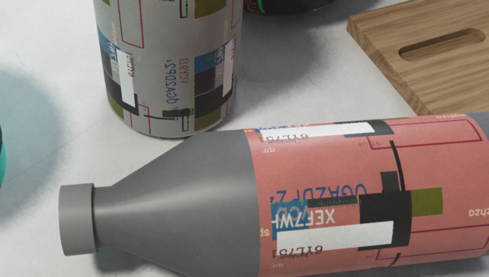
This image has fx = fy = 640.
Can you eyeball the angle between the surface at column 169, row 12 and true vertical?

0°

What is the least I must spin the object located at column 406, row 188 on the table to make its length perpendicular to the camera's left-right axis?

77°

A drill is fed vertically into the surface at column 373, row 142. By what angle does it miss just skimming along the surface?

87°

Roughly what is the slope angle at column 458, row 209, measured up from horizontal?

49°

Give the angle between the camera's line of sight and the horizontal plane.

49°

